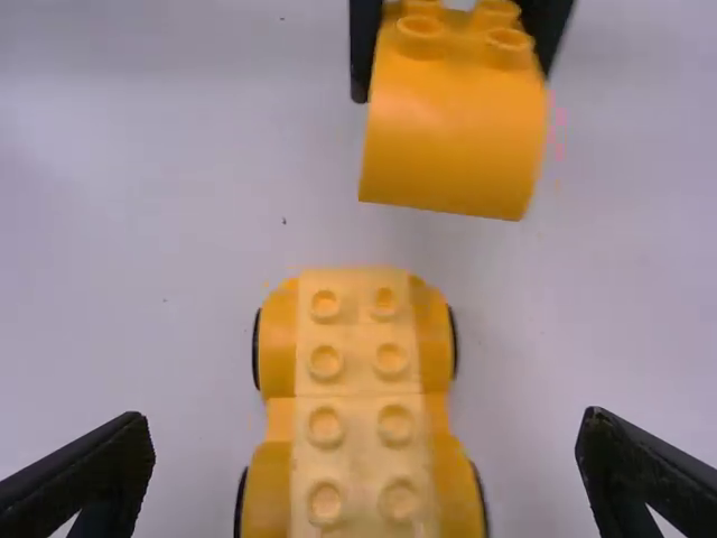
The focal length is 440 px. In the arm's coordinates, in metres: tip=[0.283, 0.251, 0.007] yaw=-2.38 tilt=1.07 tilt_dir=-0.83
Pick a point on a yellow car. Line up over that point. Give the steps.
Yellow car: at (359, 392)
Where the gripper would land: (362, 443)
Error right in the image ≈ 0.000 m
Error up in the image ≈ 0.011 m
Image right, in the arm's axes = (cos(yaw), sin(yaw)) = (cos(-2.38), sin(-2.38)) = (-0.724, -0.690)
Image up, in the arm's axes = (-sin(yaw), cos(yaw)) = (0.690, -0.724)
Move = error right × image right + error up × image up = 0.000 × (-0.724, -0.690) + 0.011 × (0.690, -0.724) = (0.008, -0.008) m
New position = tip + move = (0.283, 0.251) + (0.008, -0.008) = (0.291, 0.243) m
Length of the move = √(0.008² + (-0.008)²) = 0.011 m
Already lined up (within 0.02 m)? 0.011 < 0.02, so yes
